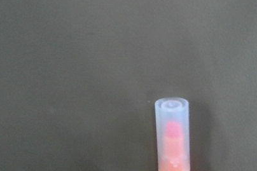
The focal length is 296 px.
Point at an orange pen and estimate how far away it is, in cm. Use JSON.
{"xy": [173, 150], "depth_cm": 14.0}
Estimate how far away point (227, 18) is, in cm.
13.6
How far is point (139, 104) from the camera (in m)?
0.148
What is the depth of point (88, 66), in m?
0.144
